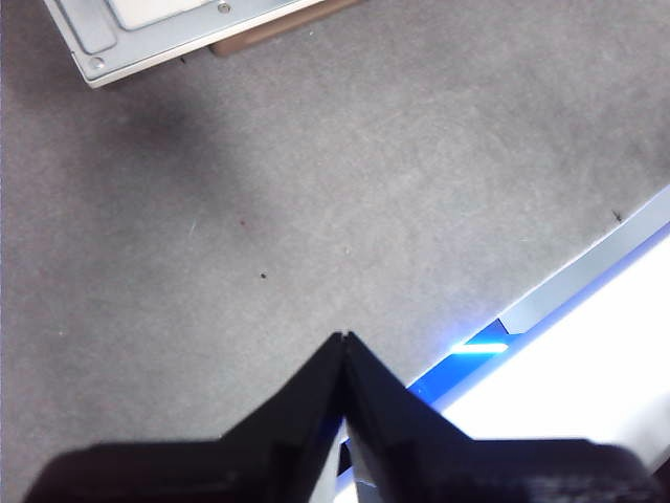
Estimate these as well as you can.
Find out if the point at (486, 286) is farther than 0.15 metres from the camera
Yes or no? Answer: Yes.
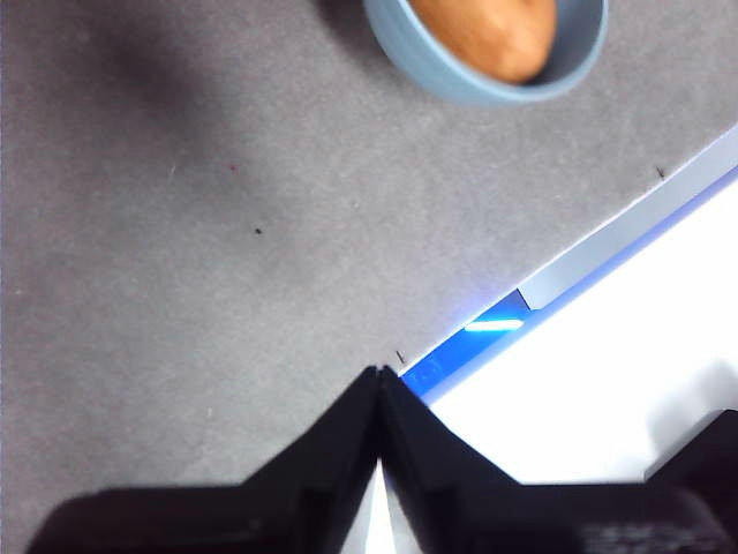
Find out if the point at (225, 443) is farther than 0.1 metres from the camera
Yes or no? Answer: Yes.
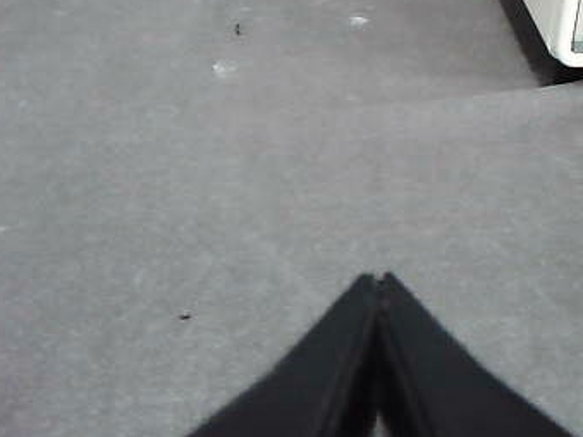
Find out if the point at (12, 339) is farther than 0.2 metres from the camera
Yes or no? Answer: Yes.
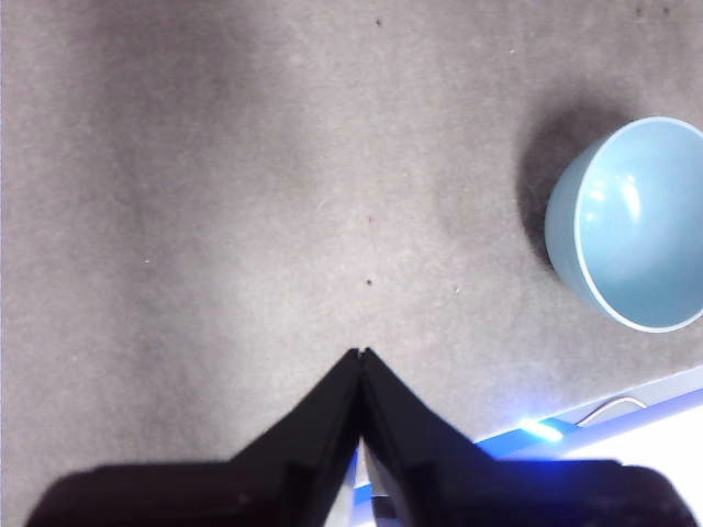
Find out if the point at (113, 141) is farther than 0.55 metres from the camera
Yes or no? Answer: No.
